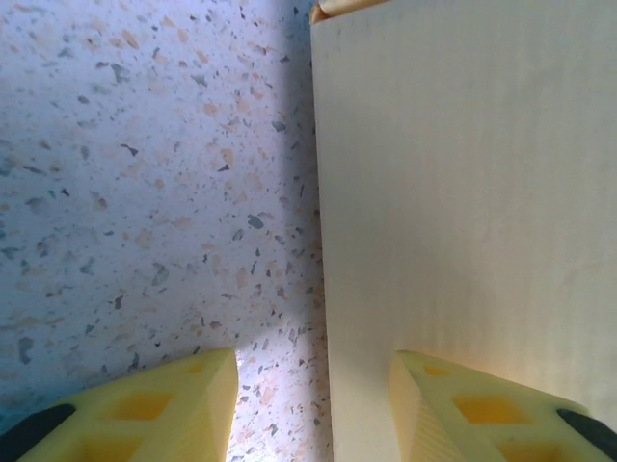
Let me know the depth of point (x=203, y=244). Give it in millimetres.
It's 90 millimetres away.

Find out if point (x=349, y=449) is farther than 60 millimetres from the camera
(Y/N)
Y

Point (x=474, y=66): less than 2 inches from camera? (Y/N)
N

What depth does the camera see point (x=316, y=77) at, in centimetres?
The camera is 9 centimetres from point (x=316, y=77).

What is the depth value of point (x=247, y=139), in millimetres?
Roughly 95 millimetres.

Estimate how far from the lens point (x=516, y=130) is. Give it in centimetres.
It's about 7 centimetres away.

